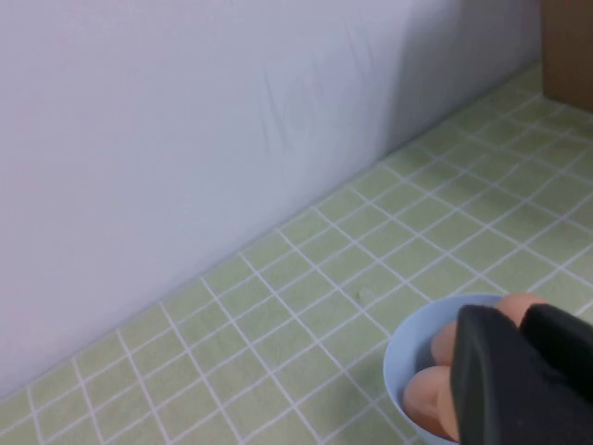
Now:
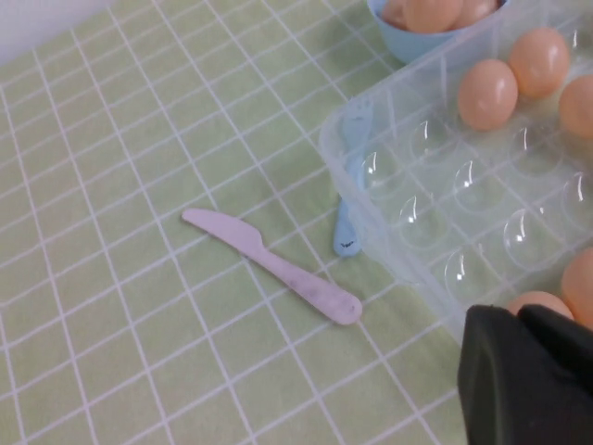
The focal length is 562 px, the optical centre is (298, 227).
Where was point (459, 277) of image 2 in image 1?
out of view
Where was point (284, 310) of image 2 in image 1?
out of view
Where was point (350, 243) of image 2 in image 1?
out of view
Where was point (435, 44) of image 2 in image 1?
out of view
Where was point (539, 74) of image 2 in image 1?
out of view
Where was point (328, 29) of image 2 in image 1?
[324, 399]
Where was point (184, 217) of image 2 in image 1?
out of view
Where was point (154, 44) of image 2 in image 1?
[112, 421]
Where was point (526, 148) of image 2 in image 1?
out of view
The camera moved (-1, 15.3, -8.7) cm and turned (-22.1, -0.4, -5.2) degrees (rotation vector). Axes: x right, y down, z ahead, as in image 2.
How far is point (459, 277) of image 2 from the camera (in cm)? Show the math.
Match in image 1: out of view, so can't triangulate
Estimated depth ≈ 38.1 cm
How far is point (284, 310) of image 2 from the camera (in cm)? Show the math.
Match in image 1: out of view, so can't triangulate
Estimated depth ≈ 40.2 cm
